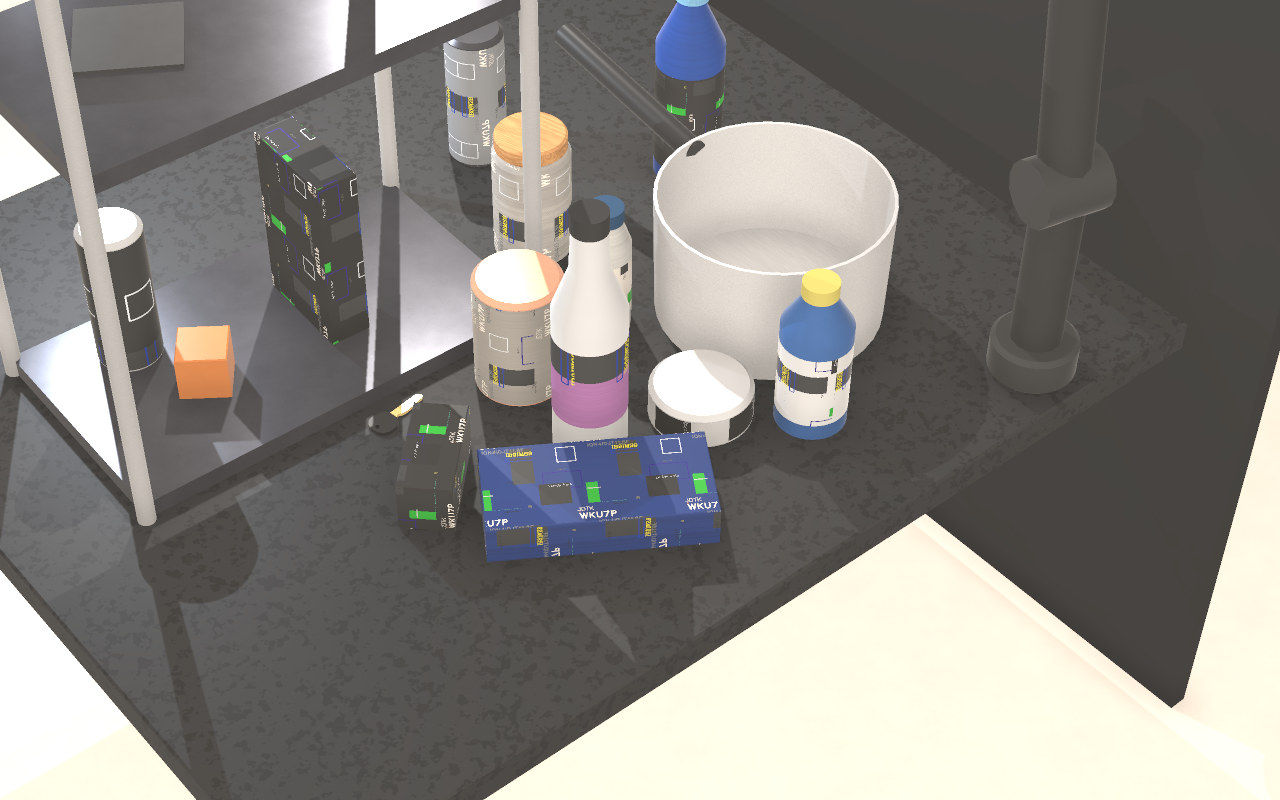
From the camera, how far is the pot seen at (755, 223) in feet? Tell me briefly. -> The pot seen at (755, 223) is at a depth of 6.6 ft.
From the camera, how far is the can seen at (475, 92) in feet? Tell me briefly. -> The can seen at (475, 92) is at a depth of 6.7 ft.
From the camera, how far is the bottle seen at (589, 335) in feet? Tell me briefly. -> The bottle seen at (589, 335) is at a depth of 5.7 ft.
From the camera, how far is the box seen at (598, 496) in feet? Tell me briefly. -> The box seen at (598, 496) is at a depth of 5.7 ft.
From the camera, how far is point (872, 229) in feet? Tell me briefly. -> Point (872, 229) is at a depth of 6.4 ft.
